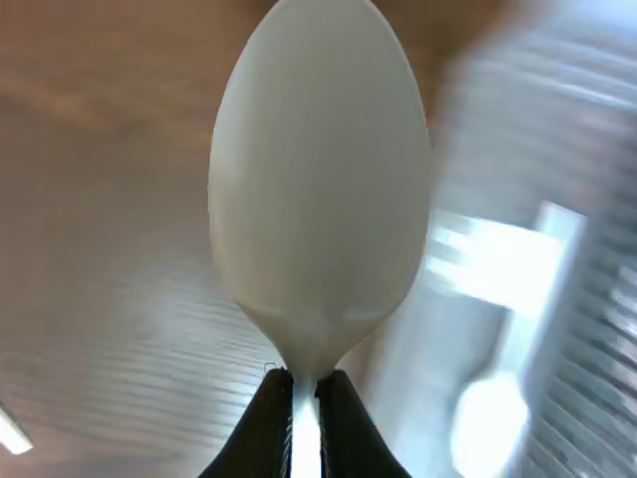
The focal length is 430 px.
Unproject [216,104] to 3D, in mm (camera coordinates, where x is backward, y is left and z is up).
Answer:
(-226, 54, 71)

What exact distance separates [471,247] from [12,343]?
0.876ft

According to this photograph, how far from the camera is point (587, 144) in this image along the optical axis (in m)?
0.25

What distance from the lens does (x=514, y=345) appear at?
0.27m

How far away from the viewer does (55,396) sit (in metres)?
0.24

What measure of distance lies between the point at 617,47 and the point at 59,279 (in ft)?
1.08

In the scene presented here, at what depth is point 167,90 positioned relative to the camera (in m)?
0.22

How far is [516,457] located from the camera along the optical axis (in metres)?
0.28

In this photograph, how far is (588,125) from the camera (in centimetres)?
25.1

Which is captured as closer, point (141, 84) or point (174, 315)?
point (141, 84)

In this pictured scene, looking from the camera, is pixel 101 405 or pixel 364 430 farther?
pixel 101 405

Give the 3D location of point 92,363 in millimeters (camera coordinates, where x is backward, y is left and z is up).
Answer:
(-240, 130, -71)

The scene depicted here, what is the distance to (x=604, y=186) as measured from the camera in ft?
0.82

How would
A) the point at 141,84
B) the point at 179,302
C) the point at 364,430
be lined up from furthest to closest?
1. the point at 179,302
2. the point at 141,84
3. the point at 364,430

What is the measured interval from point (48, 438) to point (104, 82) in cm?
20.6

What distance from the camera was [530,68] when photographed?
241 millimetres

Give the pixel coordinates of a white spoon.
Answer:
(319, 186)

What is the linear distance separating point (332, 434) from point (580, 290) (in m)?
0.24
